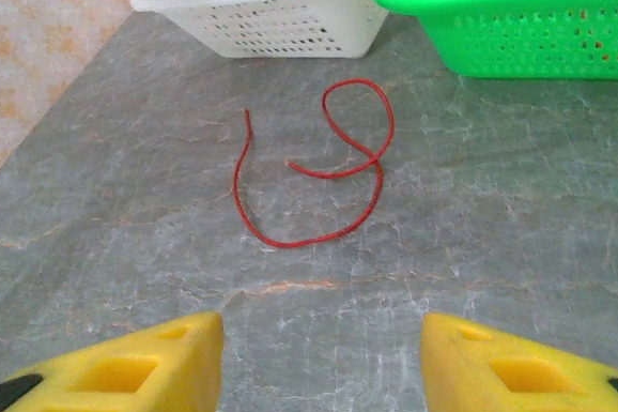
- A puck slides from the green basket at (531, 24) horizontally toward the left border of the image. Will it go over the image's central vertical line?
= yes
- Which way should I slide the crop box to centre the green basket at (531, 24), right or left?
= right
